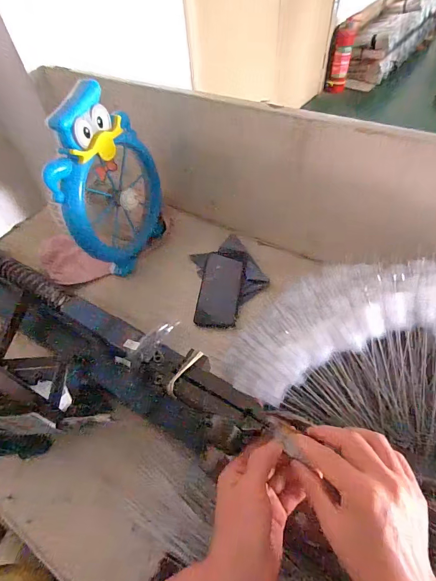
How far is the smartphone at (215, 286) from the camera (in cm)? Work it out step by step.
Edges: (227, 257), (213, 328)
Real size parallel to the image plane ≈ 13.6 cm
Size in pixels = sqrt((227 - 213)^2 + (328 - 257)^2) = 72 px
Focal length ≈ 330 px
Depth = focal length * real size / size in pixels = 330 * 13.6 / 72 = 62.3 cm
